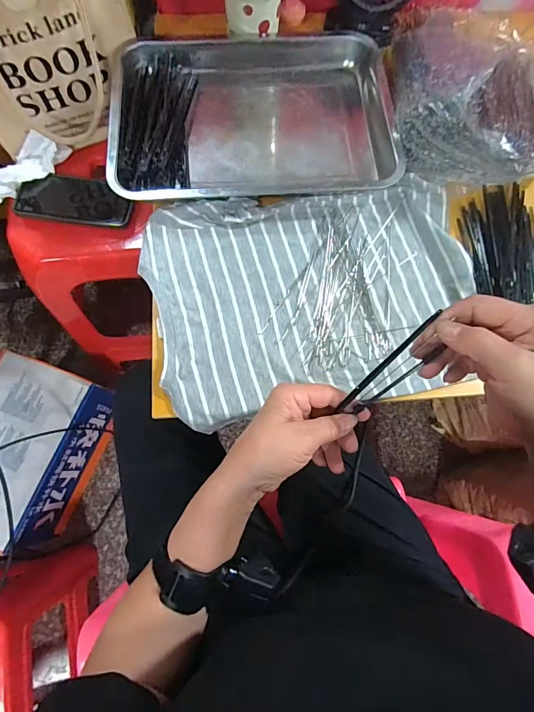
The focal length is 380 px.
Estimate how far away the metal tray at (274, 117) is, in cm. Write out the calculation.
Endpoints: (108, 126), (394, 115)
Physical size ≈ 36.8 cm
Size in pixels = √((394 - 108)² + (126 - 115)²) = 286 px
Depth = focal length × physical size / size in pixels = 380 × 36.8 / 286 = 48.9 cm
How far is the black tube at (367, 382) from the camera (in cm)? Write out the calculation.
Endpoints: (335, 413), (442, 312)
Physical size ≈ 12.1 cm
Size in pixels = √((442 - 335)² + (413 - 312)²) = 147 px
Depth = focal length × physical size / size in pixels = 380 × 12.1 / 147 = 31.3 cm
